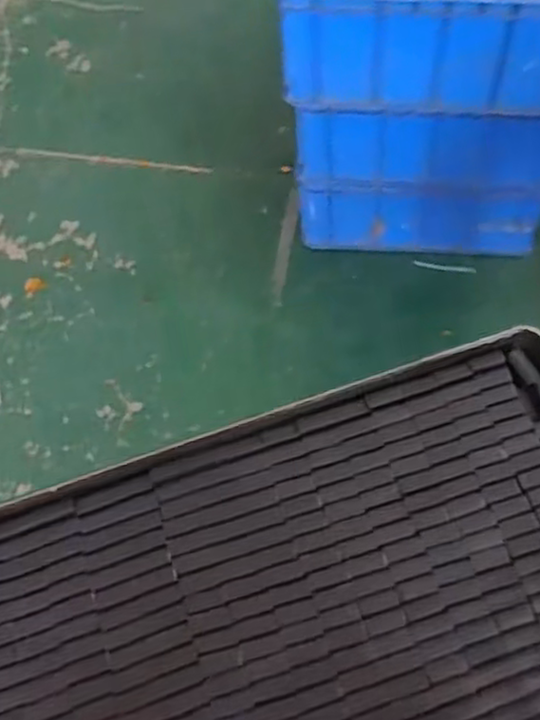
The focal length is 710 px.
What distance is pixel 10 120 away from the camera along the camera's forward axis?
6.726 ft

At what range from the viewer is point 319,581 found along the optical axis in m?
0.559

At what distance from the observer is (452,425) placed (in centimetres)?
59.3

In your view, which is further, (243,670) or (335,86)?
(335,86)

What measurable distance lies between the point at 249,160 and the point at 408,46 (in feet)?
2.491

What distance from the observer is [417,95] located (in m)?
1.307

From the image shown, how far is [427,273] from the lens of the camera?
1678 millimetres

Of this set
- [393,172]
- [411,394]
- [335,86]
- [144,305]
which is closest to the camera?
[411,394]

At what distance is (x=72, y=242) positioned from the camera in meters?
1.831

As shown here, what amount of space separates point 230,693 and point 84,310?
1306mm

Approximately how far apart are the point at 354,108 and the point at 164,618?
1.080 m

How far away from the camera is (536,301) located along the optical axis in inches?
62.09

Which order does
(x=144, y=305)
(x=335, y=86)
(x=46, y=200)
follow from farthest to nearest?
(x=46, y=200)
(x=144, y=305)
(x=335, y=86)

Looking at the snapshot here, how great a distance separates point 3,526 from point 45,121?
1.690m

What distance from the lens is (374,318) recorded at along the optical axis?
5.376 ft

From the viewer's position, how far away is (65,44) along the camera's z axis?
2.213m

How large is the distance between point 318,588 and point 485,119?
1091mm

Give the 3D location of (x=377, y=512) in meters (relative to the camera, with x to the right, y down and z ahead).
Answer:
(0.086, 0.122, 0.574)

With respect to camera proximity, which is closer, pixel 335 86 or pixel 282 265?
pixel 335 86

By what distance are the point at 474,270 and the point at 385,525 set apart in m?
1.208

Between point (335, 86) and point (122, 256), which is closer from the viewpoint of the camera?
point (335, 86)

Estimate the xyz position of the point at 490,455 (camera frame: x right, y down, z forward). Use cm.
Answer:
(18.3, 7.9, 58.6)

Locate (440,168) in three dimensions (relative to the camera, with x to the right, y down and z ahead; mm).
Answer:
(366, -412, 1497)
